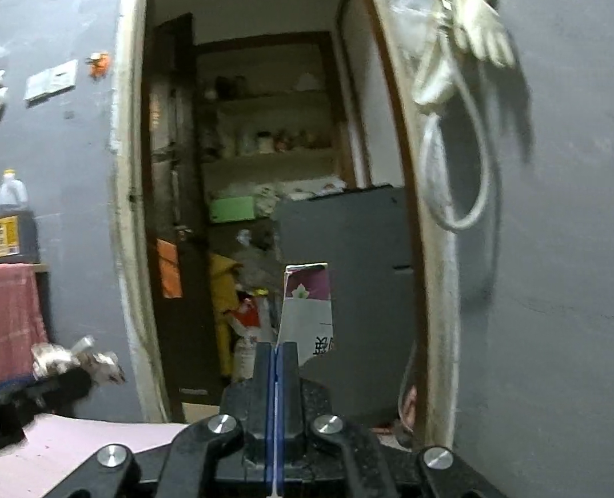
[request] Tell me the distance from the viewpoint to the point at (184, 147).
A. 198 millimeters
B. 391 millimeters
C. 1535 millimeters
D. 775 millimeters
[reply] C
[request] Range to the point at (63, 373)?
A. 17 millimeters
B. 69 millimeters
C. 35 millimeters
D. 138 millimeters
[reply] D
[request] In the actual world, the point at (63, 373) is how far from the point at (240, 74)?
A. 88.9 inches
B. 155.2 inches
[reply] A
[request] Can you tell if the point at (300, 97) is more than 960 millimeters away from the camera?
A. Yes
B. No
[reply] A
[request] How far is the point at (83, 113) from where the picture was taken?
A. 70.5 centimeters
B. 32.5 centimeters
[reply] A
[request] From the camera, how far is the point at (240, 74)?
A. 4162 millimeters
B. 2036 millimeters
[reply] B
